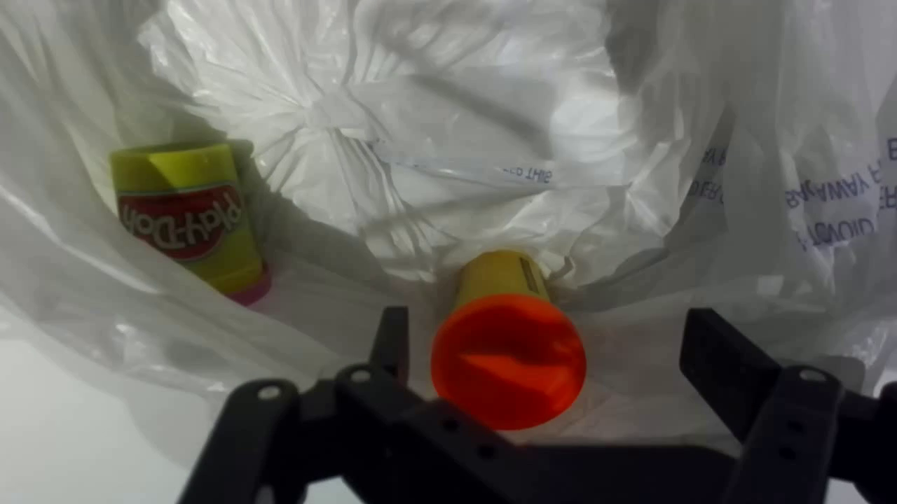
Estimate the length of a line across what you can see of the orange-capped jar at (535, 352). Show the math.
True size: about 4.7 cm
Edges: (447, 317), (585, 373)
Size in the image = sqrt((585 - 447)^2 + (373 - 317)^2) = 149 px
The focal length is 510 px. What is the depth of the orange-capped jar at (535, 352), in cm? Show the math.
Distance = focal length * true size / size in the image = 510 * 4.7 / 149 = 16.1 cm
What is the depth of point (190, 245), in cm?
16.7
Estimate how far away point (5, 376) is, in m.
0.26
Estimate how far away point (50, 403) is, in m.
0.27
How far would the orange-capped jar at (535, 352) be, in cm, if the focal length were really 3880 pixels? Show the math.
Distance = focal length * true size / size in the image = 3880 * 4.7 / 149 = 122.4 cm
